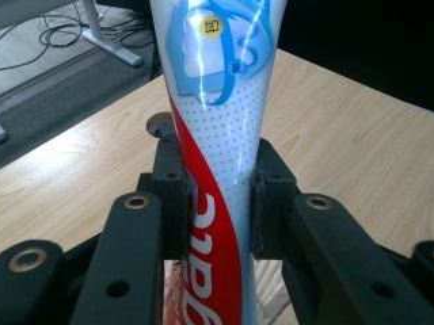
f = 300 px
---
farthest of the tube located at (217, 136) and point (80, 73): Point (80, 73)
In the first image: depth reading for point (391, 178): 331 mm
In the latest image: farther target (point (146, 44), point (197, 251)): Point (146, 44)
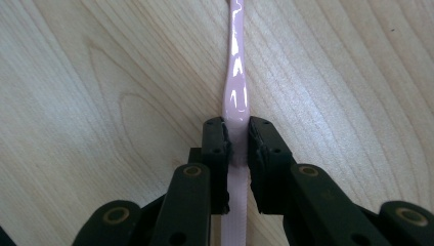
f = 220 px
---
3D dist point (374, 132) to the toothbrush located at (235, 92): 75 mm
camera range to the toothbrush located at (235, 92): 99 mm
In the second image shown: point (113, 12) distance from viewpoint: 106 mm
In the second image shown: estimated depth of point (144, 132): 114 mm
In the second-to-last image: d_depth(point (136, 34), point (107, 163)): 1332 mm
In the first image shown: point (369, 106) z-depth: 405 mm
